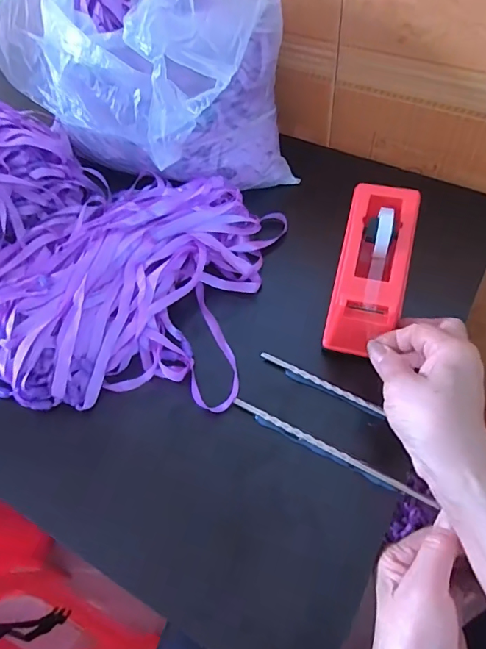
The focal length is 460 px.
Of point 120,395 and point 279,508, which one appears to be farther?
point 120,395

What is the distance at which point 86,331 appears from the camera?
39.8 centimetres

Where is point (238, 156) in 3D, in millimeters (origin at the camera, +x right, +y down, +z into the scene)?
(-5, -183, 497)

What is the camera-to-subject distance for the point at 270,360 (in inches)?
15.74

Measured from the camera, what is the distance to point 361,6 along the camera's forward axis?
0.45 metres

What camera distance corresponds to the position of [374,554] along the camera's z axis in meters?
0.32

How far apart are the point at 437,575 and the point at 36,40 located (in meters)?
0.58

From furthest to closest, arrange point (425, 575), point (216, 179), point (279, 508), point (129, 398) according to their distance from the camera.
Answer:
point (216, 179) > point (129, 398) > point (279, 508) > point (425, 575)

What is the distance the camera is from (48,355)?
0.39 meters

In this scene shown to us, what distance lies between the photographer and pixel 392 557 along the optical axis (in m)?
0.31

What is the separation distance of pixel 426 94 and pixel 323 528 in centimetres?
44.2

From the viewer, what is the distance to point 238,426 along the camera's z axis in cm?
37.1

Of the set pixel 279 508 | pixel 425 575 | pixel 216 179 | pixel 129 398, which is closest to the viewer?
pixel 425 575

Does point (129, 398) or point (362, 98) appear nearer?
point (129, 398)

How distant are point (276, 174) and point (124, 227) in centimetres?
19.0

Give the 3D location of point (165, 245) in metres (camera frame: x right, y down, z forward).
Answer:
(-0.073, -0.074, 0.436)

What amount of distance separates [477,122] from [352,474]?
39.1 centimetres

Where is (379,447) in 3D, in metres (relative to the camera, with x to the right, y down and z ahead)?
(0.107, 0.096, 0.356)

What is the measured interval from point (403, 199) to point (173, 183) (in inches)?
10.03

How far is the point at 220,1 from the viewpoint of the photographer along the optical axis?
1.329 ft

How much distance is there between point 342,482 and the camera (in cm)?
33.6

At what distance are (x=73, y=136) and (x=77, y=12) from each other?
138 mm

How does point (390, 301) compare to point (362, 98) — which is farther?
point (362, 98)
